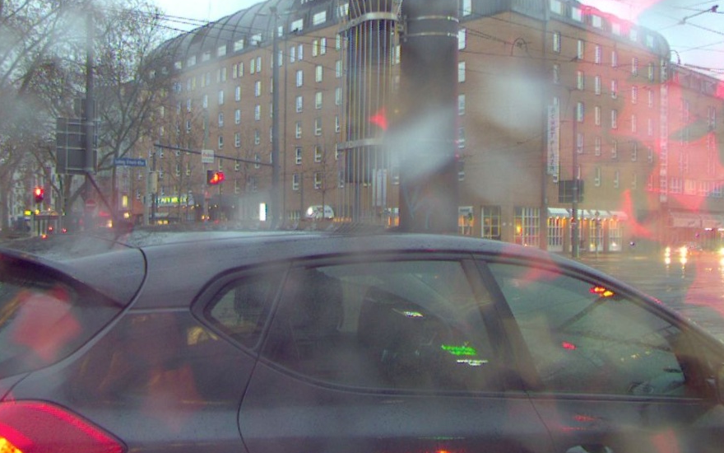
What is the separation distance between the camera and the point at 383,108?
6226mm

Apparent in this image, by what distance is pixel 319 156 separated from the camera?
6406 mm

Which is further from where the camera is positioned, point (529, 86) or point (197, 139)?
point (529, 86)

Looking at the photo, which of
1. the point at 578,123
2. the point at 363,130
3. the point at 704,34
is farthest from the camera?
the point at 578,123

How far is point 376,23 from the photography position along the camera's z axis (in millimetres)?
6157

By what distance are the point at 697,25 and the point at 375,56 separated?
719 centimetres

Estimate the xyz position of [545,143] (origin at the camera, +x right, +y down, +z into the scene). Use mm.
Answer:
(15320, -6898, 73388)

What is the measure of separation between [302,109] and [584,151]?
3007 inches

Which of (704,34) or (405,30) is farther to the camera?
(704,34)

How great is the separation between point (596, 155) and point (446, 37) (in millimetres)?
78114

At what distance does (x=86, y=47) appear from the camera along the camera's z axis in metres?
36.4

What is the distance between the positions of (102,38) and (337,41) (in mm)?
32744

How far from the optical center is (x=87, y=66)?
3685cm

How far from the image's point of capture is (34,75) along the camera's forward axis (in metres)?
33.7

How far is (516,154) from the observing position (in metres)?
70.4

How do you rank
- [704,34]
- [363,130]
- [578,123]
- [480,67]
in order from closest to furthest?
[363,130], [704,34], [480,67], [578,123]

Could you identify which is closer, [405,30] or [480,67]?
[405,30]

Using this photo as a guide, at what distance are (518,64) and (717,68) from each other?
200 feet

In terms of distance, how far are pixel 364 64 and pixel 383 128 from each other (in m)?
0.50

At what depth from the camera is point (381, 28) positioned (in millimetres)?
6213

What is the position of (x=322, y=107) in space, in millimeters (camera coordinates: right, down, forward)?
(-322, -890, 6317)

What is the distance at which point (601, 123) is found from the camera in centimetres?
8248

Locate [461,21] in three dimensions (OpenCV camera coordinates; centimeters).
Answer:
(73, -151, 641)
